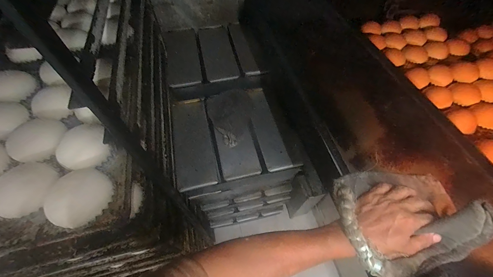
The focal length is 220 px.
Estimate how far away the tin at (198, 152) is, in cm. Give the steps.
Endpoints: (188, 103), (198, 188)
Real span ≈ 31.3 cm
Apparent span = √((198 - 188)² + (188 - 103)²) = 86 px
Depth = focal length × real span / apparent span = 220 × 31.3 / 86 = 80.1 cm
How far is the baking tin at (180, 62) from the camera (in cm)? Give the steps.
Endpoints: (178, 30), (185, 86)
Real span ≈ 27.2 cm
Apparent span = √((185 - 178)² + (86 - 30)²) = 56 px
Depth = focal length × real span / apparent span = 220 × 27.2 / 56 = 106.9 cm
